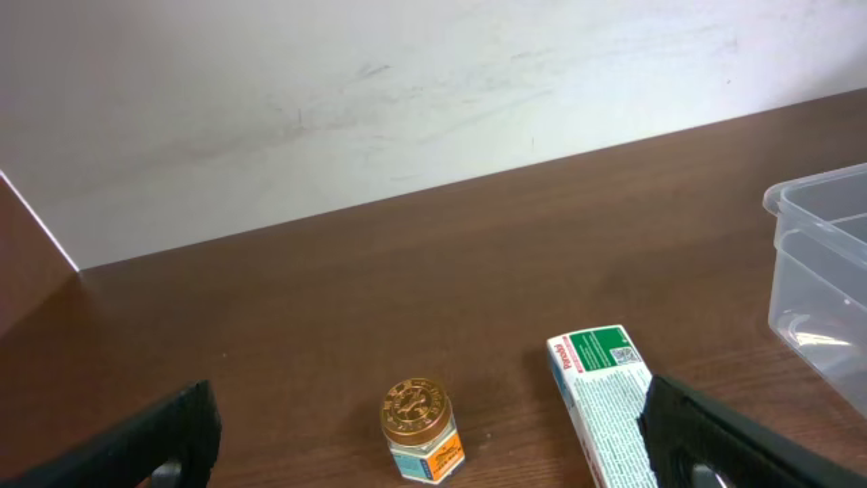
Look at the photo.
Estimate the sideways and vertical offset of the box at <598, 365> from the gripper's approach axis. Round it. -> 0.10 m to the right and 0.11 m down.
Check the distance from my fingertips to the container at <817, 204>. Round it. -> 0.29 m.
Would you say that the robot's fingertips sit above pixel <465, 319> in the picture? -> No.
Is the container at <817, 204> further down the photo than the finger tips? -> No.
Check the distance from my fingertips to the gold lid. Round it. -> 0.16 m.
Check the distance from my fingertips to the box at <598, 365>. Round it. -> 0.20 m.
